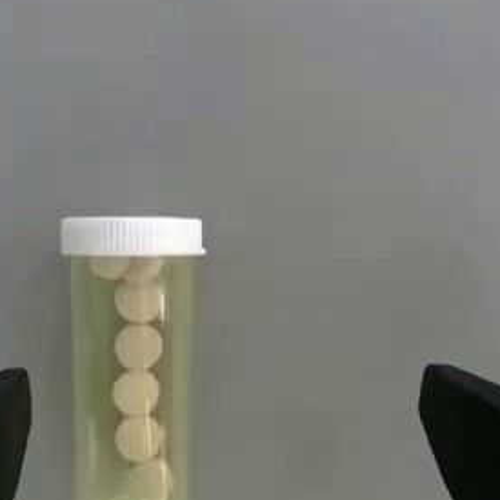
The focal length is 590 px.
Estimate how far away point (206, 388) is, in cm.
12.9
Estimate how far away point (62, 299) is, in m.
0.128
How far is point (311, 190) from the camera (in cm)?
12.6
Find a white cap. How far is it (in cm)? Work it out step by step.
Pixel: (97, 237)
Opposite edges: (60, 236), (200, 236)
Size in pixels = 200 - 60 = 140 px
Actual size ≈ 2.5 cm
Distance = focal length · actual size / size in pixels = 590 · 2.5 / 140 = 10.5 cm
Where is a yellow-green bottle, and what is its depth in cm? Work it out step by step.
Pixel: (120, 471)
Opposite edges: (73, 385), (190, 385)
Size in pixels = 190 - 73 = 117 px
Actual size ≈ 2.5 cm
Distance = focal length · actual size / size in pixels = 590 · 2.5 / 117 = 12.6 cm
